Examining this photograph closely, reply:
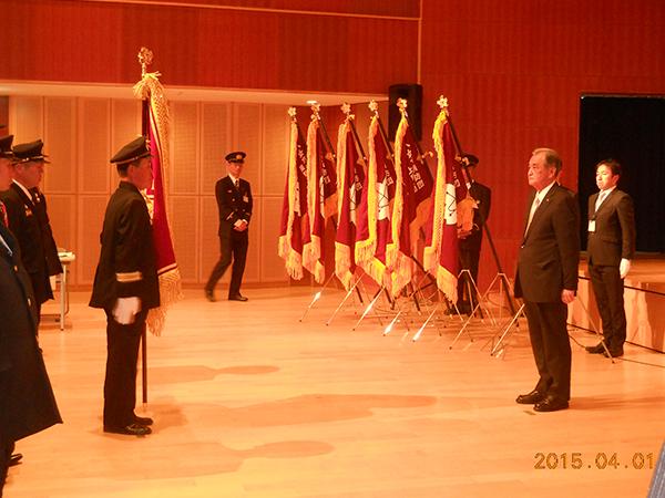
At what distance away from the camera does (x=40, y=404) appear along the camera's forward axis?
3082 millimetres

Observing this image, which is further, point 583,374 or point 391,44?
point 391,44

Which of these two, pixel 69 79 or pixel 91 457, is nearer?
pixel 91 457

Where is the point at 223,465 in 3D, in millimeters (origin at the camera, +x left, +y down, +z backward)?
(514, 1020, -4684)

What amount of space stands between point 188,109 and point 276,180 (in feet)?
4.56

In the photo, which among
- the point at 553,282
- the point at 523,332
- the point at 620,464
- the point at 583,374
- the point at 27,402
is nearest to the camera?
the point at 27,402

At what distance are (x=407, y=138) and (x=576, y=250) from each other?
317 centimetres

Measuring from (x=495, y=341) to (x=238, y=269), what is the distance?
3.57 metres

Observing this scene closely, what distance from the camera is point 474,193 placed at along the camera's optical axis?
8594mm

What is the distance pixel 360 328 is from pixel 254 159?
155 inches

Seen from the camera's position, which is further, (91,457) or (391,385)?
(391,385)

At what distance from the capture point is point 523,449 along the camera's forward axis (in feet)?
16.4

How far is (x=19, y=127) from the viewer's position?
11.5 m

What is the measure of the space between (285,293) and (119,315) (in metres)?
6.67

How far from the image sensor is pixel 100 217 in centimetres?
1193

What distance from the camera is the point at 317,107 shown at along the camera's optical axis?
9695mm

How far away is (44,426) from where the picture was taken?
307 cm

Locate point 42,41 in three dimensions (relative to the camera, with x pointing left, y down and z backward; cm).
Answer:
(293, -210, -1007)

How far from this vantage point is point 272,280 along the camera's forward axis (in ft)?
40.8

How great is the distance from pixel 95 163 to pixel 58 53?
6.58 ft

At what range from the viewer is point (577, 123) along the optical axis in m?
11.2

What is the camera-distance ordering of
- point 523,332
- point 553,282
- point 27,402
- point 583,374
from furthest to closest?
point 523,332 > point 583,374 > point 553,282 > point 27,402

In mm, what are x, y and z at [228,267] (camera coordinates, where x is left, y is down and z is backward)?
(1224, 216, -11750)
